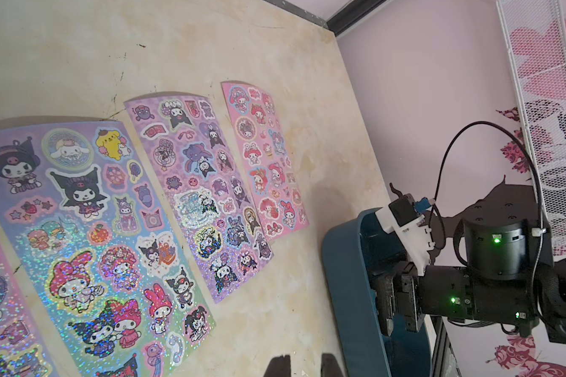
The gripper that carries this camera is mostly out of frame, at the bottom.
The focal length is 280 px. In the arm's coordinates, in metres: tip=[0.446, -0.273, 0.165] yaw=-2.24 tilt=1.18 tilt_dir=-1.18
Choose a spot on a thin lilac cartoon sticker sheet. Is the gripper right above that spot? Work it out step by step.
Thin lilac cartoon sticker sheet: pixel (72, 199)
Spot straight below the gripper: (123, 369)
Error right in the image ≈ -0.054 m
Error up in the image ≈ 0.088 m
Image right, in the arm's axes = (cos(yaw), sin(yaw)) = (cos(-2.24), sin(-2.24)) = (-0.620, -0.784)
Image up, in the arm's axes = (-sin(yaw), cos(yaw)) = (0.784, -0.620)
Move = error right × image right + error up × image up = -0.054 × (-0.620, -0.784) + 0.088 × (0.784, -0.620) = (0.102, -0.012) m
Goal = tip + move = (0.446, -0.273) + (0.102, -0.012) = (0.548, -0.285) m
Length of the move = √(0.102² + (-0.012)²) = 0.103 m
Lined up (within 0.02 m)? 0.103 ≥ 0.02, so no
